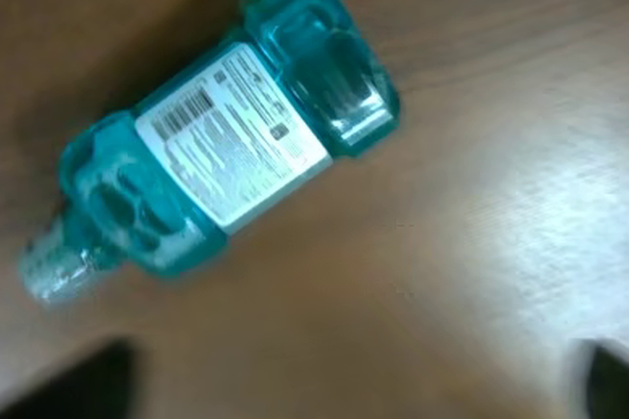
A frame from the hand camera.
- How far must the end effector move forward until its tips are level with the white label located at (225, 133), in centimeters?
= 12.8
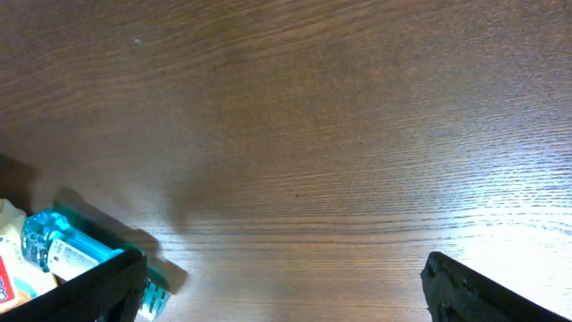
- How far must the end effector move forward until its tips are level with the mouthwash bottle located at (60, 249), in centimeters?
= 16.8
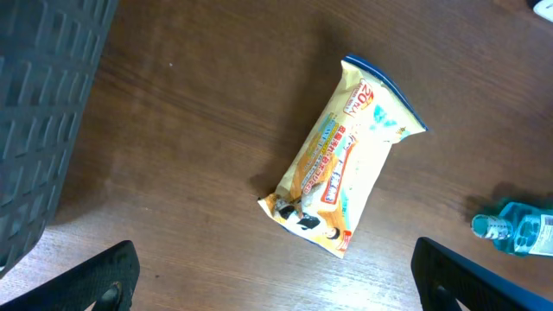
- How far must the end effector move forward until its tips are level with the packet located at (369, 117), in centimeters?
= 22.5
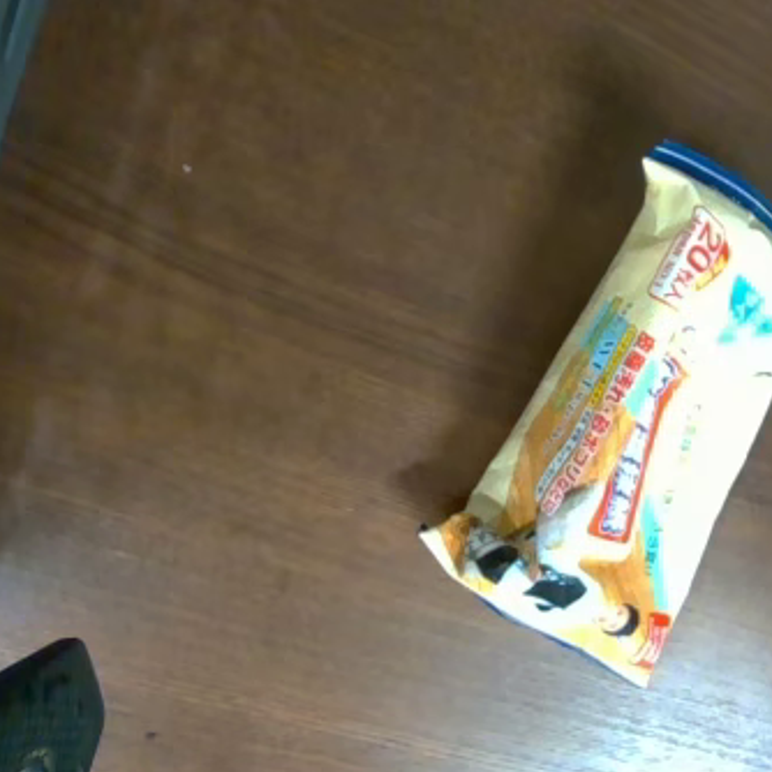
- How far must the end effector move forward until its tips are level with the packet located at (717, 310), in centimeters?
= 22.4
